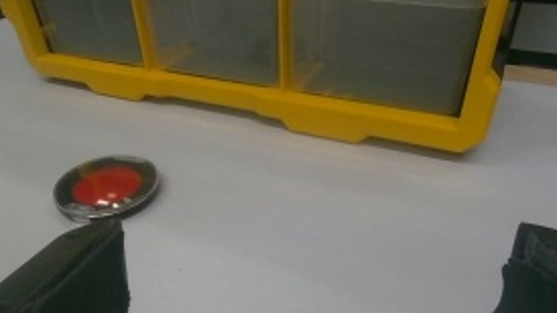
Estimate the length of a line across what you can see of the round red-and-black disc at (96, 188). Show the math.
Actual span ≈ 6.1 cm
Edge pixels: (53, 194), (156, 182)
Span in the image = √((156 − 53)² + (194 − 182)²) = 104 px
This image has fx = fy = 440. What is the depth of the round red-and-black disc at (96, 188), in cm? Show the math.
Distance = focal length × actual span / span in the image = 440 × 6.1 / 104 = 25.8 cm
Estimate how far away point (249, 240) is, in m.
0.233
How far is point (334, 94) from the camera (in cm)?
30.3
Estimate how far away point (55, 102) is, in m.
0.379
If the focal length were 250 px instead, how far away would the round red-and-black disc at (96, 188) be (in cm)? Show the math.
Distance = focal length × actual span / span in the image = 250 × 6.1 / 104 = 14.7 cm
